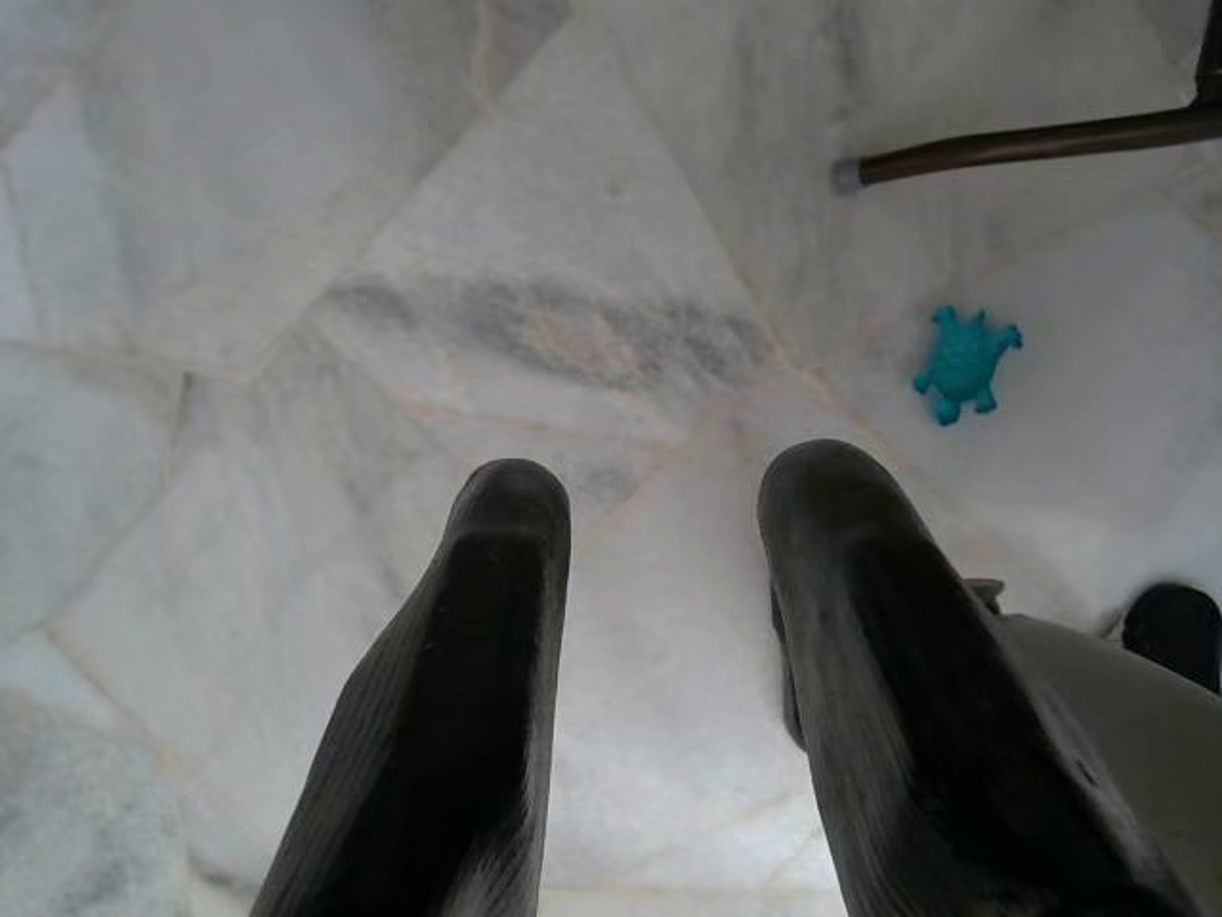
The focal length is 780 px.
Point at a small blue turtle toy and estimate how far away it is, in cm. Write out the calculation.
Location: (969, 348)
Opposite edges: (939, 421), (984, 316)
Span in pixels = sqrt((984 - 939)^2 + (421 - 316)^2) = 114 px
Actual span: about 8.9 cm
Distance = focal length * actual span / span in pixels = 780 * 8.9 / 114 = 60.9 cm
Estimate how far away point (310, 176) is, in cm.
67.9
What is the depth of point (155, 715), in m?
0.697
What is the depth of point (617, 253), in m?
0.648
